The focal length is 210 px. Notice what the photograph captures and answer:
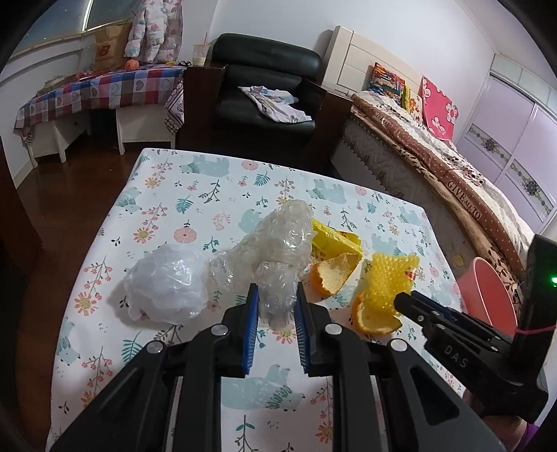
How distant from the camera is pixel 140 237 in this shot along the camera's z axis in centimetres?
18.2

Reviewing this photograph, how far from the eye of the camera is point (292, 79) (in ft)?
3.98

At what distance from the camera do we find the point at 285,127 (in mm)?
1007

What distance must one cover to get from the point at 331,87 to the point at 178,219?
5.671ft

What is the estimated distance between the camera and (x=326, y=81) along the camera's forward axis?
1.33 metres

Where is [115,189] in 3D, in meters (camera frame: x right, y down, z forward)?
(-0.809, -0.235, 0.831)

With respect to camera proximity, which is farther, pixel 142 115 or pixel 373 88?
pixel 373 88

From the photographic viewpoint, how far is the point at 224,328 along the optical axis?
0.08 meters

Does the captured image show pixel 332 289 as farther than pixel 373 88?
No

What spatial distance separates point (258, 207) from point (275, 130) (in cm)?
90.8

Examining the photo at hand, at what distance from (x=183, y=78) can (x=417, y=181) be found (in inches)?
44.85

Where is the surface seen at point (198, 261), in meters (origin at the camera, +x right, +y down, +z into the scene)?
(-0.053, 0.017, 0.138)

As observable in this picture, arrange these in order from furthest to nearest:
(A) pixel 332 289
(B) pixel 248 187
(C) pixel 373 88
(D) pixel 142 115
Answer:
(C) pixel 373 88, (D) pixel 142 115, (B) pixel 248 187, (A) pixel 332 289

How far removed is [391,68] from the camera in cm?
122.7

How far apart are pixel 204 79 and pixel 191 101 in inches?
5.09

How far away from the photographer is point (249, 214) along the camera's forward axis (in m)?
0.24

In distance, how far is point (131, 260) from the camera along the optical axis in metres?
0.16

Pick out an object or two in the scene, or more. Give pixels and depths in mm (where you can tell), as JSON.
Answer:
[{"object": "crumpled yellow bag", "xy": [336, 238], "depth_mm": 220}, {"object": "curled orange peel", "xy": [332, 275], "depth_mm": 209}, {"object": "floral-and-bear-print tabletop", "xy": [167, 195], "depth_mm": 227}, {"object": "black armchair", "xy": [268, 94], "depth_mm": 1042}, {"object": "crumpled clear bubble wrap", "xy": [272, 250]}, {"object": "bed", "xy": [453, 167], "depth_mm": 619}]
